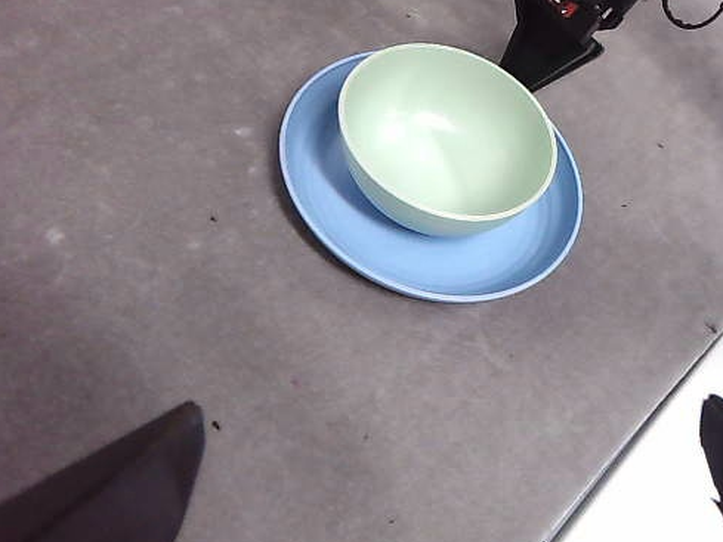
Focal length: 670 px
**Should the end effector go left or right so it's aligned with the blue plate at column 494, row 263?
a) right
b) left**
a) right

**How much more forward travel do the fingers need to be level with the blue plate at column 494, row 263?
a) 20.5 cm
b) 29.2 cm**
b) 29.2 cm

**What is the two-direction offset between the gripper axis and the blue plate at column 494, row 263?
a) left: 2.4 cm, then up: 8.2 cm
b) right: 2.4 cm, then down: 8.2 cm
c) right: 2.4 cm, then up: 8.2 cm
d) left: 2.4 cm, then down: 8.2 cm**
b) right: 2.4 cm, then down: 8.2 cm

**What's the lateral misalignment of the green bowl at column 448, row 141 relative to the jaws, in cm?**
left: 0.5 cm

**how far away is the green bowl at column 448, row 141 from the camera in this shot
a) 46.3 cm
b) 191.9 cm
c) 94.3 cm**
a) 46.3 cm

